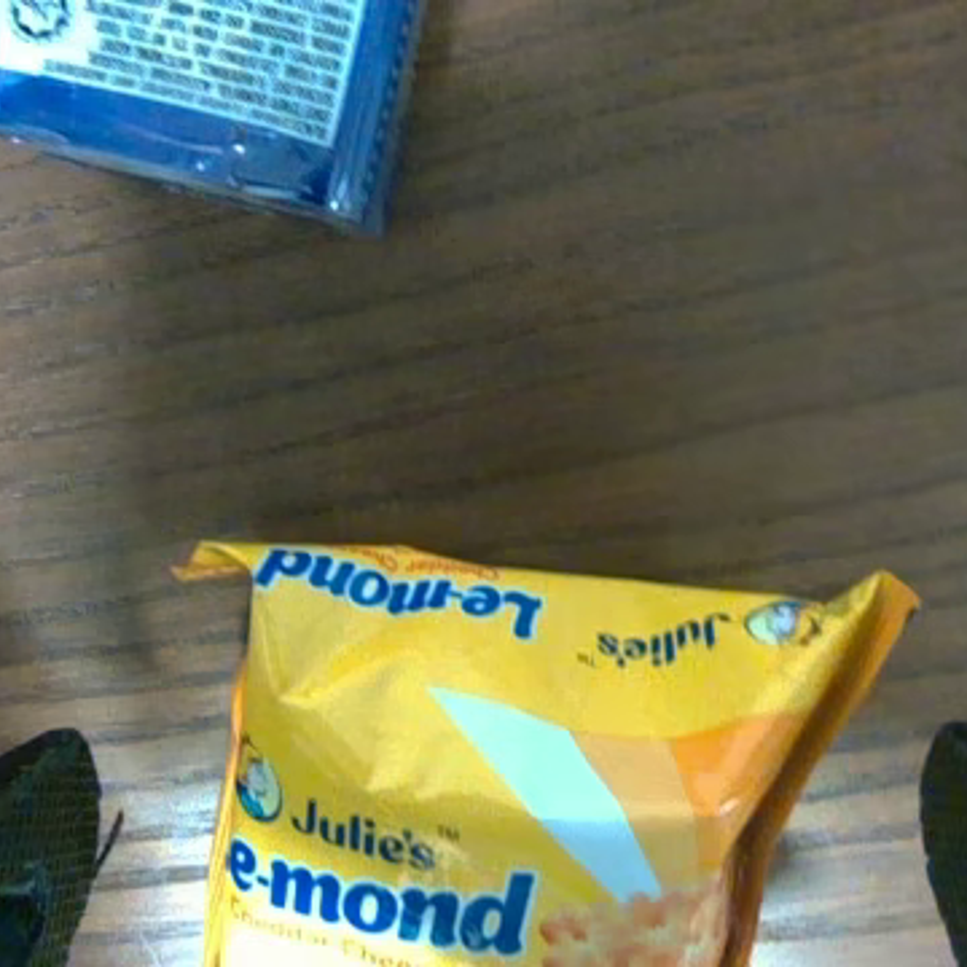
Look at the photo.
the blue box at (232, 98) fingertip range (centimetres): 7.6
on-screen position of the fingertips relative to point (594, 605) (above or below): below
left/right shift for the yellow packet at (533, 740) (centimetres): right: 0.4
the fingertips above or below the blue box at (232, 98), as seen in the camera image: below
